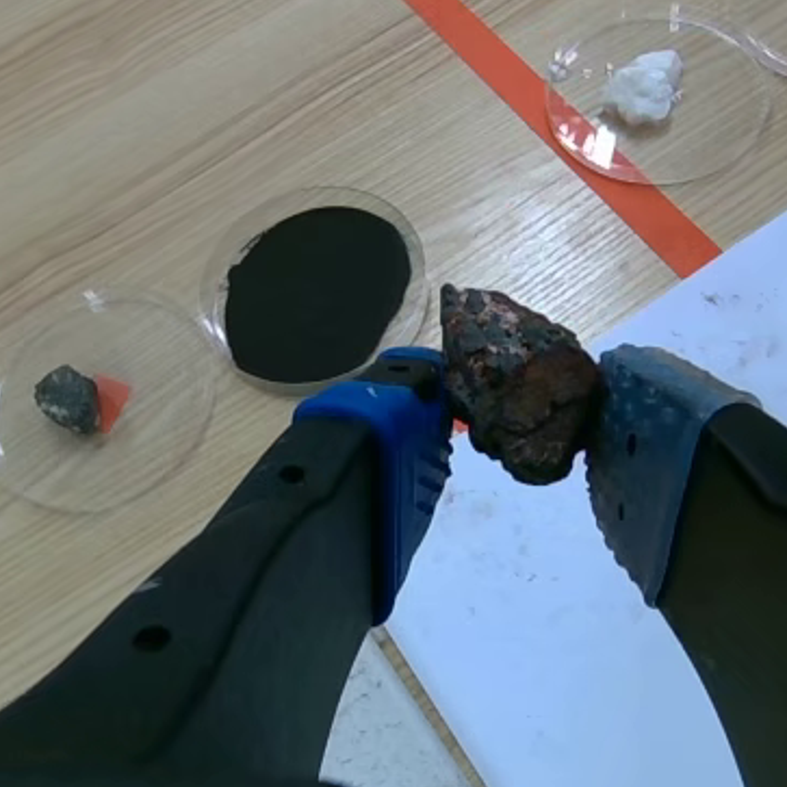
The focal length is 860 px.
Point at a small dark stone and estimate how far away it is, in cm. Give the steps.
Pixel: (66, 393)
Edge pixels: (37, 382), (98, 412)
Size in pixels = sqrt((98 - 37)**2 + (412 - 382)**2) = 68 px
Actual size ~ 2.4 cm
Depth = focal length * actual size / size in pixels = 860 * 2.4 / 68 = 30.4 cm
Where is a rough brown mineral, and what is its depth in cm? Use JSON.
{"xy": [523, 386], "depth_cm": 14.1}
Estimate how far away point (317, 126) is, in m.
0.37
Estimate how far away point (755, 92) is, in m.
0.35
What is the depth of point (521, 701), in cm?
25.7
